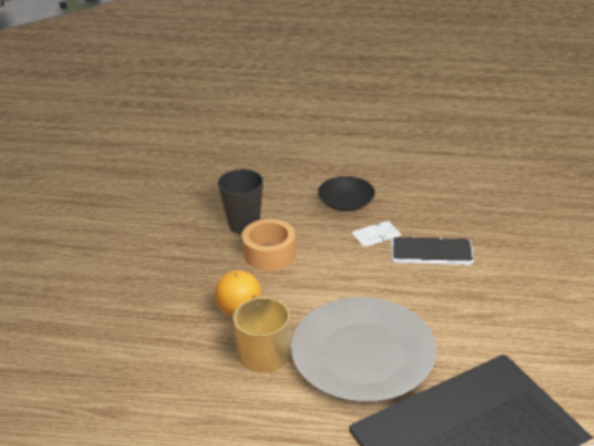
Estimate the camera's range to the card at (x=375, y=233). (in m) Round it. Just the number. 1.6
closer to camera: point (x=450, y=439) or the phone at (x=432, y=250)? point (x=450, y=439)
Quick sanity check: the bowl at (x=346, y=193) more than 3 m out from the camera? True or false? False.
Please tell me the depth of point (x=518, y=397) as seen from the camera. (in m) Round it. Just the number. 1.2
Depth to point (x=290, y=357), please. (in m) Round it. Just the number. 1.3
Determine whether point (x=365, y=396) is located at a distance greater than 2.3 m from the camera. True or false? False.
